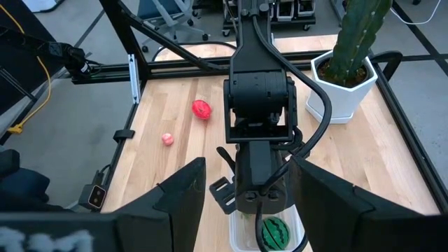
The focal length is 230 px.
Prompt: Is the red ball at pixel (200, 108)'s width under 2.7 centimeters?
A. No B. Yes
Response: A

